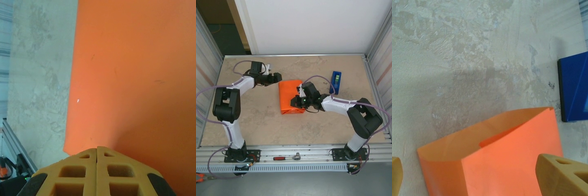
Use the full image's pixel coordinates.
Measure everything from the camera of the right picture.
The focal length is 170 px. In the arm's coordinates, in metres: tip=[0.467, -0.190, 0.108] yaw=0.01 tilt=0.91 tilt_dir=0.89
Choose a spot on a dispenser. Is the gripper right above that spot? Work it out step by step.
Dispenser: at (578, 85)
Where the gripper would land: (409, 150)
Gap right in the image: about 0.346 m
Gap up in the image: about 0.125 m
Image right, in the arm's axes = (cos(yaw), sin(yaw)) = (cos(0.01), sin(0.01)) = (1.000, 0.010)
Image up, in the arm's axes = (-sin(yaw), cos(yaw)) = (-0.010, 1.000)
Move = gap right * image right + gap up * image up = 0.346 * (1.000, 0.010) + 0.125 * (-0.010, 1.000) = (0.345, 0.128) m
Target = tip + move = (0.467, -0.190) + (0.345, 0.128) = (0.812, -0.062) m
Distance to move = sqrt(0.345^2 + 0.128^2) = 0.368 m
Lined up (within 0.02 m)? 0.368 >= 0.02, so no
